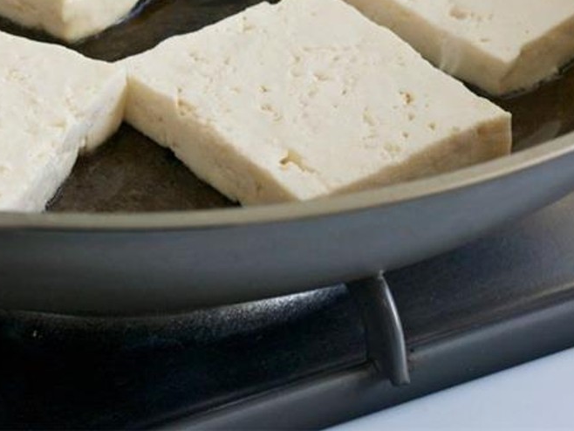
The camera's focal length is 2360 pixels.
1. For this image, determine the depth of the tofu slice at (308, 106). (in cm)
About 48.2 cm from the camera.
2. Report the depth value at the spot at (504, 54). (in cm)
It's 50.0 cm away.
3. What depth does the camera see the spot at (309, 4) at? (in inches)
Looks like 20.0 in.
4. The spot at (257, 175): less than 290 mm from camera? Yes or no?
no
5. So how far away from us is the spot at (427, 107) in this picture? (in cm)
Roughly 48.0 cm from the viewpoint.
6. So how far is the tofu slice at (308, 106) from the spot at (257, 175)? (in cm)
approx 2.2 cm
